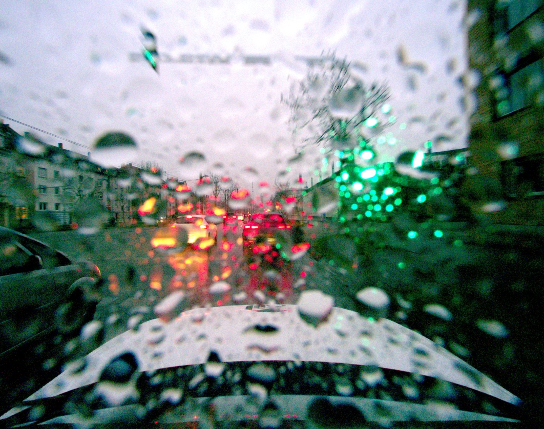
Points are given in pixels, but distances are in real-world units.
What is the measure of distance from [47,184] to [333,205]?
51.2 m

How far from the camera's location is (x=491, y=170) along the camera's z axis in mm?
10753

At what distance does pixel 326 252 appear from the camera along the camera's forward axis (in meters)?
8.65

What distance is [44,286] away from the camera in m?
2.51

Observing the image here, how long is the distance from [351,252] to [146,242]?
7683mm

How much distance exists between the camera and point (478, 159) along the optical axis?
11.4 m

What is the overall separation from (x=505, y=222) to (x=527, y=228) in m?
0.87

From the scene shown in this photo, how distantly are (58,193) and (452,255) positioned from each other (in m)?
61.0

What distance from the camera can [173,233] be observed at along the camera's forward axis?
33.5 ft

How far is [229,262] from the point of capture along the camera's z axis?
8.01m

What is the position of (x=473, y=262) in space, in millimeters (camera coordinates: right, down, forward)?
(4726, 1120, 5996)

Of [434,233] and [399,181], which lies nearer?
[434,233]

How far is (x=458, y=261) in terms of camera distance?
620cm

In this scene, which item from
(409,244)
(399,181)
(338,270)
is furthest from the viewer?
(399,181)

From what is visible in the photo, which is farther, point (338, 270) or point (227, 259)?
point (227, 259)

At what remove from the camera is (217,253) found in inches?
405

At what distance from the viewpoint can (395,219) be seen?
29627 millimetres

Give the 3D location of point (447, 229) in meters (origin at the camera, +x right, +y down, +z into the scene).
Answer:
(9.67, 0.80, 13.99)

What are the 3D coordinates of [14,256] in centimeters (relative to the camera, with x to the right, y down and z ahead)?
(-251, 41, 229)

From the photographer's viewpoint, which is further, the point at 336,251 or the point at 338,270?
the point at 336,251

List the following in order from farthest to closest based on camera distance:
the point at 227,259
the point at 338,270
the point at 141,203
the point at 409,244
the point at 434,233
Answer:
the point at 141,203, the point at 434,233, the point at 409,244, the point at 227,259, the point at 338,270

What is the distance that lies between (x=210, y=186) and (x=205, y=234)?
30954mm

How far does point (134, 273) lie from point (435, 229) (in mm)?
15117
